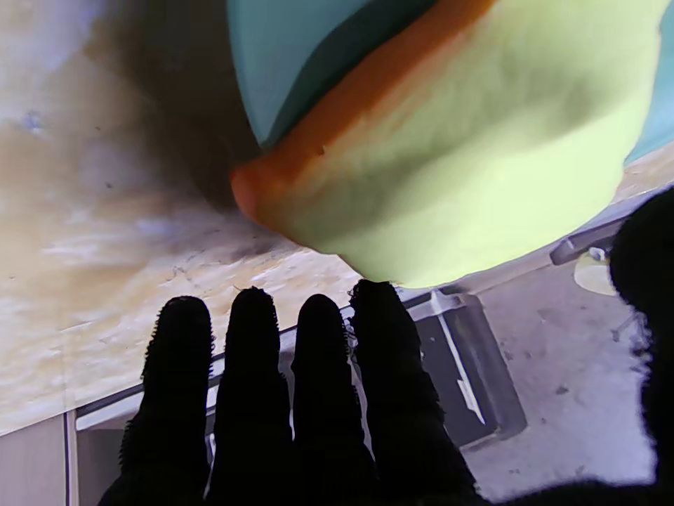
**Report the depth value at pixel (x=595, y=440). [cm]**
26.0

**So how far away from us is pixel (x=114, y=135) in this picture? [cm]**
9.7

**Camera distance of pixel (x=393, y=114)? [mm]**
80

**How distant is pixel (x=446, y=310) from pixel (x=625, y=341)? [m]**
0.134

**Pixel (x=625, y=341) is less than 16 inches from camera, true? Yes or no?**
Yes

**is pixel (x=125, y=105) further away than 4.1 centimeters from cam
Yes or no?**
Yes

